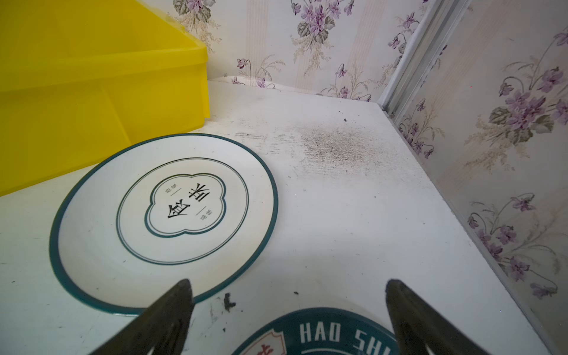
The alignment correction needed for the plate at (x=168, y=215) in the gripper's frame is 11.2 cm to the left and 3.0 cm down.
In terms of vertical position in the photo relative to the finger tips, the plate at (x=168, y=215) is further up.
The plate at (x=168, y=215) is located 15.0 cm from the end effector's fingertips.
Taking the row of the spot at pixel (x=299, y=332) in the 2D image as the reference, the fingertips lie above it.
